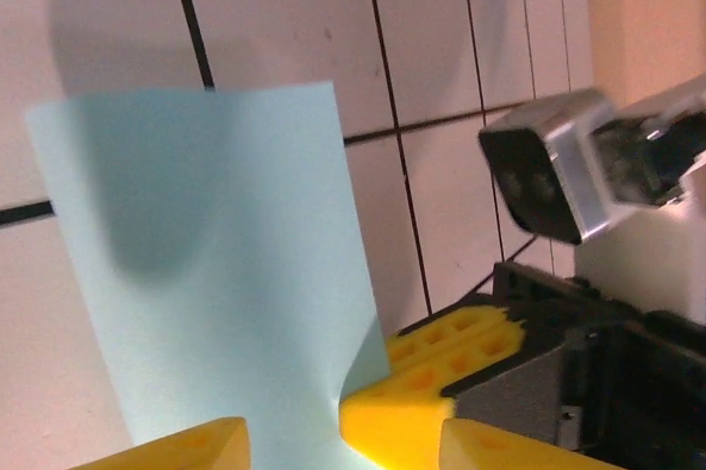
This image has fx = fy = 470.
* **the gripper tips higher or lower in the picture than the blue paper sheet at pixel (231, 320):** lower
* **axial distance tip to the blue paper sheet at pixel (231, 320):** 5 cm
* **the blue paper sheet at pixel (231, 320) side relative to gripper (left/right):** left
